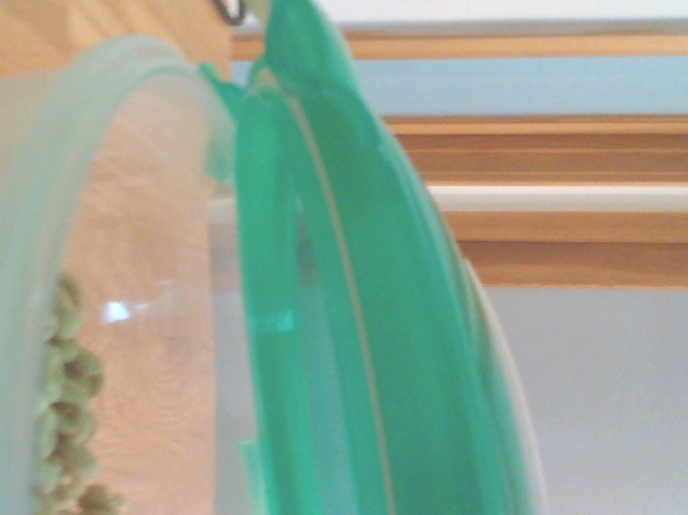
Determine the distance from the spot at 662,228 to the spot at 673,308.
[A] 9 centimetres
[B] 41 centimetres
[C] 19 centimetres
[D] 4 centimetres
C
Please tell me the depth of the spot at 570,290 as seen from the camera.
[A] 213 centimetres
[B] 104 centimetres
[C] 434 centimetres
A
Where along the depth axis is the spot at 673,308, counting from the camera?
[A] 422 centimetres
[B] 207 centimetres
B
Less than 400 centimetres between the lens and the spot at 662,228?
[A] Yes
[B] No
A
